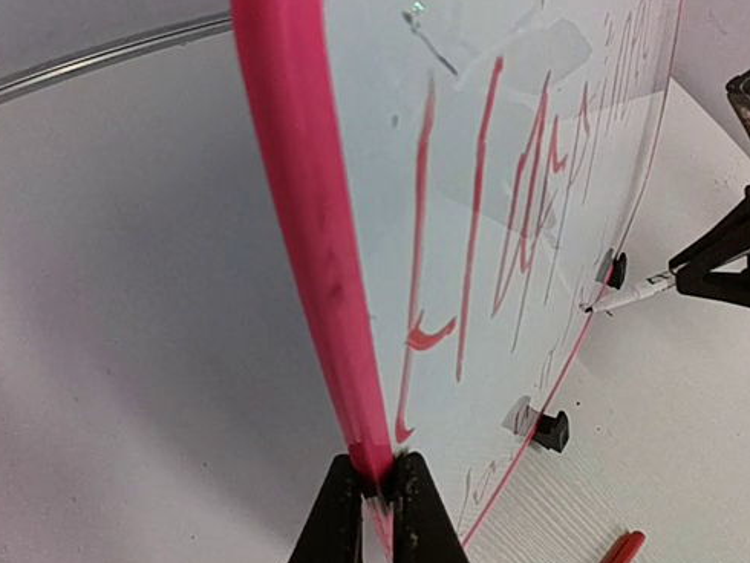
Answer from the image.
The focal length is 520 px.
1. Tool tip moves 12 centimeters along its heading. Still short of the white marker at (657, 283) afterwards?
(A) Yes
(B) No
(A) Yes
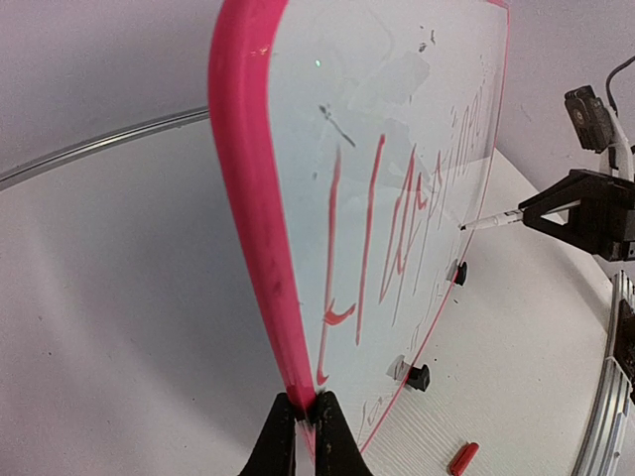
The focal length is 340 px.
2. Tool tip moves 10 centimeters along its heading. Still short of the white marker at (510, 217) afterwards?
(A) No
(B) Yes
(B) Yes
